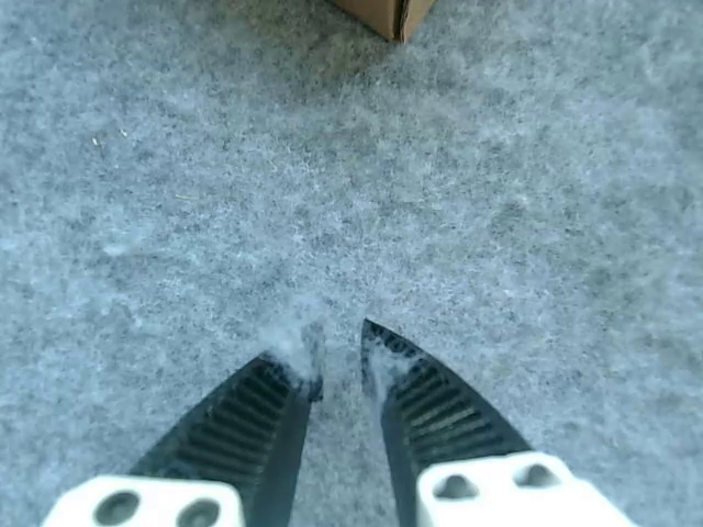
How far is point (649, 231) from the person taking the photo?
0.12 meters

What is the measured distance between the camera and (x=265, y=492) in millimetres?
86

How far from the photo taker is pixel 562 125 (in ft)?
0.42

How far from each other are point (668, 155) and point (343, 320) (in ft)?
0.30

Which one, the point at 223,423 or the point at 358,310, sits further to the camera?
the point at 358,310

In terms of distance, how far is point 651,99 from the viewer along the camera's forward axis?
0.13 meters

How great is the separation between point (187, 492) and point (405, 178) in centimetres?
8.9

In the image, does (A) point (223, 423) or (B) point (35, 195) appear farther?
(B) point (35, 195)

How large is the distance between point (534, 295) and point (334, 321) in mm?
52

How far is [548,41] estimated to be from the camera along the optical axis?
0.13 m

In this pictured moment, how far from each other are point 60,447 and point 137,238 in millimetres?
60

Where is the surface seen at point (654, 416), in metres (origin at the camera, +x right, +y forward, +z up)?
(0.075, 0.123, -0.038)

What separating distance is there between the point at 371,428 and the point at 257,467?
0.154 ft

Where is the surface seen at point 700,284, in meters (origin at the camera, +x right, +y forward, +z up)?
(0.087, 0.124, -0.005)

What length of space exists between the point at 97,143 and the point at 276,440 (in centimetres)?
9.7

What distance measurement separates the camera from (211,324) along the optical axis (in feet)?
0.44

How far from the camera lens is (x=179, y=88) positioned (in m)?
0.14

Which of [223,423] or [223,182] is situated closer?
[223,423]

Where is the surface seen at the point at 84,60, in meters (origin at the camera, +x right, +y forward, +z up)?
(-0.075, 0.140, 0.057)

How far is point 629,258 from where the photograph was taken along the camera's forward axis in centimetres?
12.5

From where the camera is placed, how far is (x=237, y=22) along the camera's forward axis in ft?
0.45
